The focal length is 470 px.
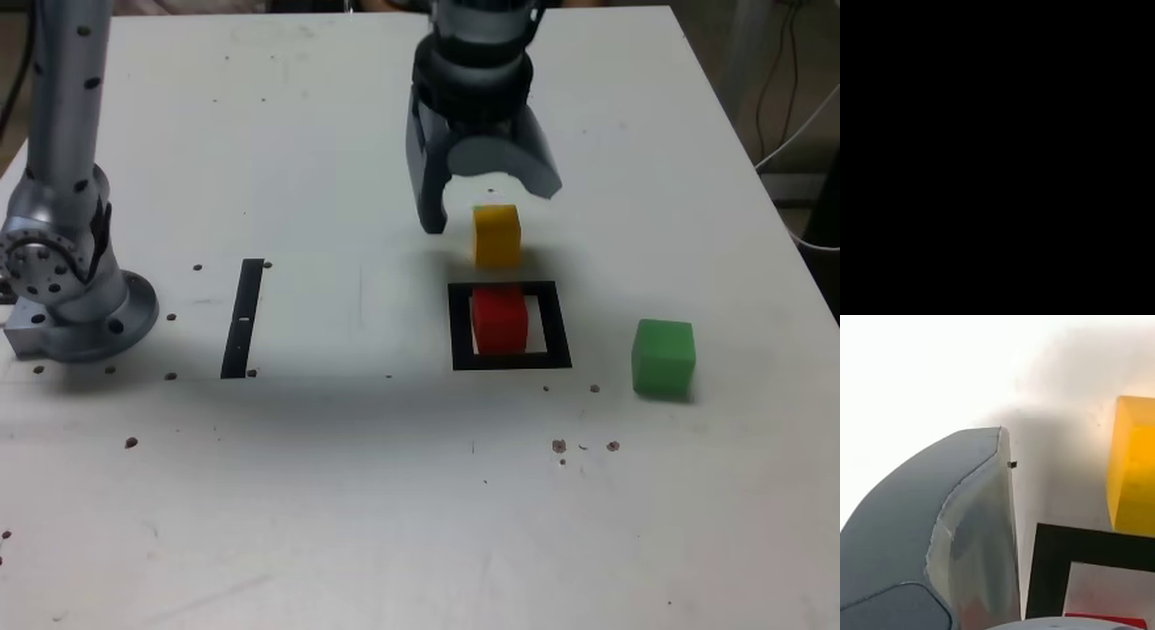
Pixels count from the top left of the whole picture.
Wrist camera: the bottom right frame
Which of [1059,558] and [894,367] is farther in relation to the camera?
[1059,558]

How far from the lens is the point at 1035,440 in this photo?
19.9 centimetres

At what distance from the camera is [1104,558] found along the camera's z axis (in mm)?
217

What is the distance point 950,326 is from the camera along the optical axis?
0.184 meters

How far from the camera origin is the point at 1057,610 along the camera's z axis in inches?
9.16

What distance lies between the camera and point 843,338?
0.629ft

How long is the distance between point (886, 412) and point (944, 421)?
0.083ft

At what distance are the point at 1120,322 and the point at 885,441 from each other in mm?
109

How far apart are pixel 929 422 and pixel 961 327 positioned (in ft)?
0.137

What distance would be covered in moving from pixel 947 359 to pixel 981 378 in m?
0.016

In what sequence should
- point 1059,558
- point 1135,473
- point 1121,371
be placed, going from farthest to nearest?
point 1059,558 > point 1121,371 > point 1135,473

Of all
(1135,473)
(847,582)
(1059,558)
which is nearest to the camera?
(847,582)

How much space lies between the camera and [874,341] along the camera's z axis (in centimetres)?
19.1

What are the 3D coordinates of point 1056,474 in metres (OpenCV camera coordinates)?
(0.025, 0.001, 0.204)

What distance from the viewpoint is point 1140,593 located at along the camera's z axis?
222 mm

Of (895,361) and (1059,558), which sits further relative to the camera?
(1059,558)

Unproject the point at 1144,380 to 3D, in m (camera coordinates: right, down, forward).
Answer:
(0.057, -0.036, 0.183)

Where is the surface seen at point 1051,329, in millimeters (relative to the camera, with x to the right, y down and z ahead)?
(20, -55, 180)

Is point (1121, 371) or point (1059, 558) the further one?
point (1059, 558)

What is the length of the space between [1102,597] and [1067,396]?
10.0cm

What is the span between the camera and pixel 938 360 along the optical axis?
19.0 cm

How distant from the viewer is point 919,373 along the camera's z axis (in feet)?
0.635

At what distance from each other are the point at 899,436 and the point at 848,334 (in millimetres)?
46
